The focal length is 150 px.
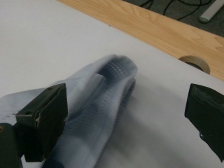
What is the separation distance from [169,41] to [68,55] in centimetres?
17.4

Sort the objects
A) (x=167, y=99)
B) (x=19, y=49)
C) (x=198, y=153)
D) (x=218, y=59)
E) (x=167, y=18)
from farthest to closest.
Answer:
(x=167, y=18), (x=19, y=49), (x=218, y=59), (x=167, y=99), (x=198, y=153)

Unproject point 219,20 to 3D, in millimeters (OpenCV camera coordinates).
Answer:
(804, -474, 1134)

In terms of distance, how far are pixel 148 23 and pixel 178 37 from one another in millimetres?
66

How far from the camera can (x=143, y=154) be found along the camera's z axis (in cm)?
16.0

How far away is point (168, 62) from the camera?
21.8 centimetres

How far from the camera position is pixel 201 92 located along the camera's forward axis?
82 millimetres

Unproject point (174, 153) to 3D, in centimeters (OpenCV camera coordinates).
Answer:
(6.4, 7.2, 15.7)

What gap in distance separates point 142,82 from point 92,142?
10.1 centimetres

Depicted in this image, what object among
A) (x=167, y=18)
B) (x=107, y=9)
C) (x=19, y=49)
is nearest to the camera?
(x=19, y=49)

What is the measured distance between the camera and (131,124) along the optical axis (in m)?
0.178

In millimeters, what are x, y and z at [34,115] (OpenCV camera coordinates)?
(-32, 13, 62)

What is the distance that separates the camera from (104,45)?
0.822 ft

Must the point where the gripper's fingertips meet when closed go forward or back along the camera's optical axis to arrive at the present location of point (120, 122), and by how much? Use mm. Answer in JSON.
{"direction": "forward", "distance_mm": 68}

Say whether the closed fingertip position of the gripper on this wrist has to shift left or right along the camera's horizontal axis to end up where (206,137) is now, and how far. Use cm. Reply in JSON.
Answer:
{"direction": "right", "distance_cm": 4.1}

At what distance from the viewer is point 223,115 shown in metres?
0.068

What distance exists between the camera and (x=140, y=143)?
166mm

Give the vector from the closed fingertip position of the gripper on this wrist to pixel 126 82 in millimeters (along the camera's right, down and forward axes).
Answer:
(9, -8, 65)

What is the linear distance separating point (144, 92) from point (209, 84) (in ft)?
0.272

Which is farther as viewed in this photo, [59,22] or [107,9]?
[107,9]

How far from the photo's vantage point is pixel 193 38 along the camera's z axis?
0.865 feet

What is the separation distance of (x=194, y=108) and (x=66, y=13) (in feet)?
1.013

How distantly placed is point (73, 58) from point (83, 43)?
0.116 feet

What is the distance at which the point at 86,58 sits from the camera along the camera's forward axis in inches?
9.49

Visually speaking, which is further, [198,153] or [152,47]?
[152,47]

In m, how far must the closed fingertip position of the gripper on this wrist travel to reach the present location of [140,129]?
0.081
